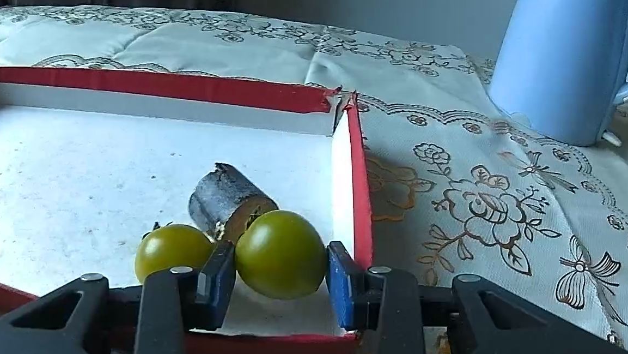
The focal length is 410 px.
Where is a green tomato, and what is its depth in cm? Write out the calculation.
Location: (279, 253)
Edge pixels: (247, 229), (318, 286)
Apparent size = √((318 − 247)² + (286 − 229)²) = 91 px
Physical size ≈ 3.0 cm
Distance from the camera = focal length × physical size / apparent size = 410 × 3.0 / 91 = 13.5 cm
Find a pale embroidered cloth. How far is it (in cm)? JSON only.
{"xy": [609, 237], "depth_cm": 21.7}
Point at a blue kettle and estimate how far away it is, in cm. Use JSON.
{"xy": [561, 81], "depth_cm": 32.5}
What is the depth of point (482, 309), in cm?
7.2
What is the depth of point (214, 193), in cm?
17.9
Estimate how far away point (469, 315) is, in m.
0.071
